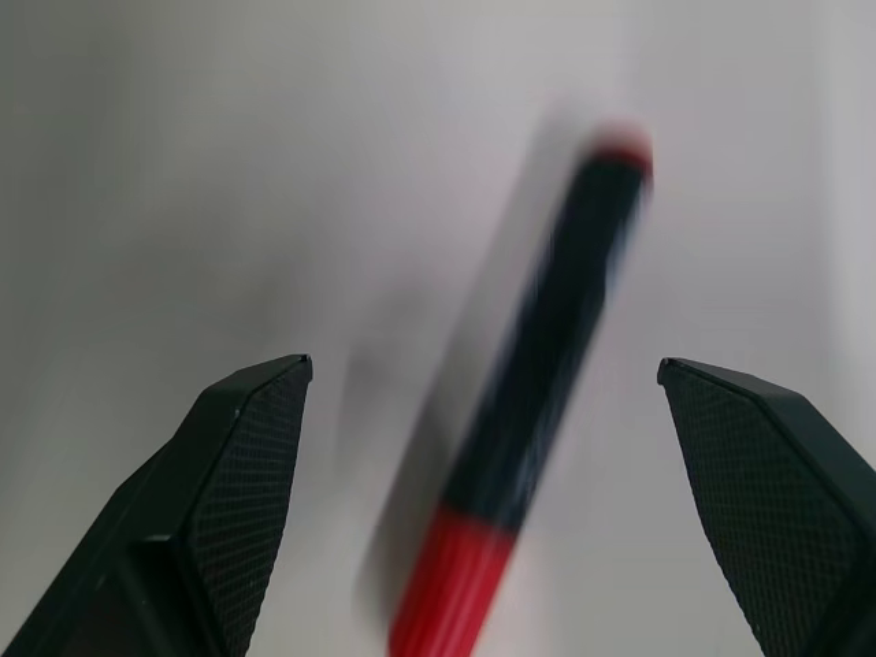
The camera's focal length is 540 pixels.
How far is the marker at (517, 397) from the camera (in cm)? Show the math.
Real size ~ 1.8 cm
Edges: (487, 385), (561, 414)
Size in pixels = sqrt((561 - 487)**2 + (414 - 385)**2) = 79 px
Depth = focal length * real size / size in pixels = 540 * 1.8 / 79 = 12.3 cm
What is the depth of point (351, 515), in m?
0.12
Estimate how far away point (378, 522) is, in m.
0.12
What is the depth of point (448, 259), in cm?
13.7
